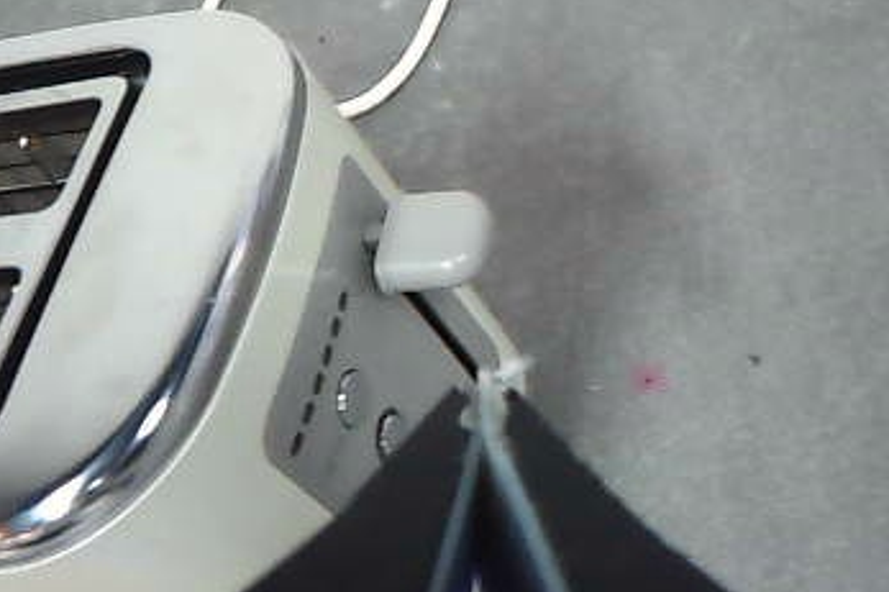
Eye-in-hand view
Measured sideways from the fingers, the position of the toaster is 99 mm to the left.
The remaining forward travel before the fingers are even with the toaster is 112 mm.
